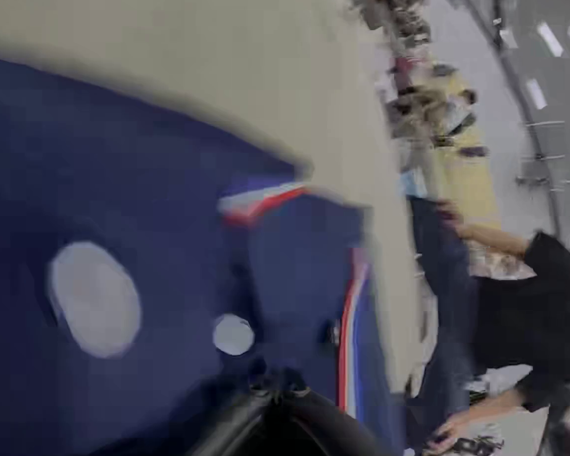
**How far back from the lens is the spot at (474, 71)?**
The depth is 4.300 meters.

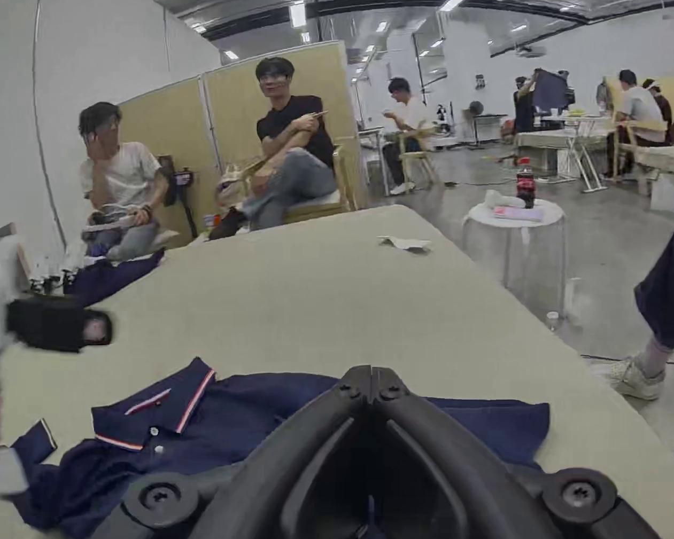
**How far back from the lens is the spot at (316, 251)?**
The depth is 0.793 meters.

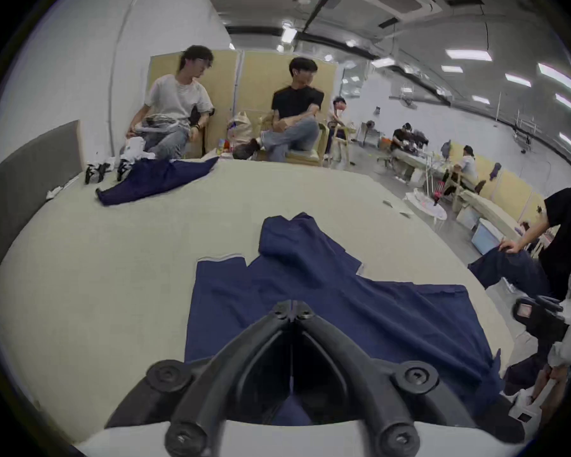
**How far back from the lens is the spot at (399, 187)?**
The depth is 2.608 meters.

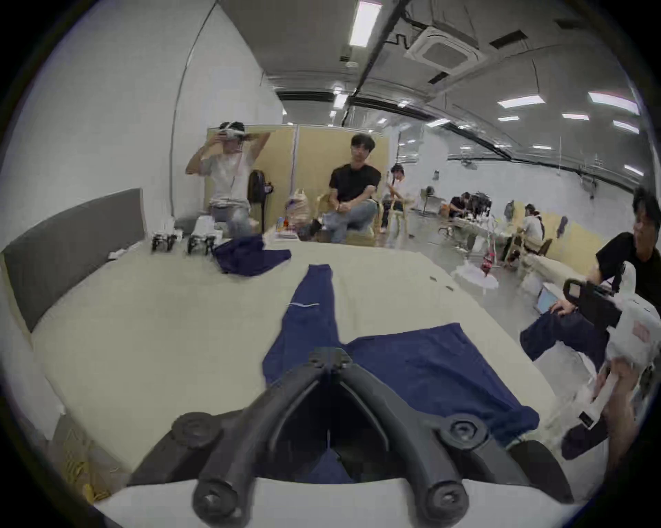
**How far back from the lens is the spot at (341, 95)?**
The depth is 4.340 meters.

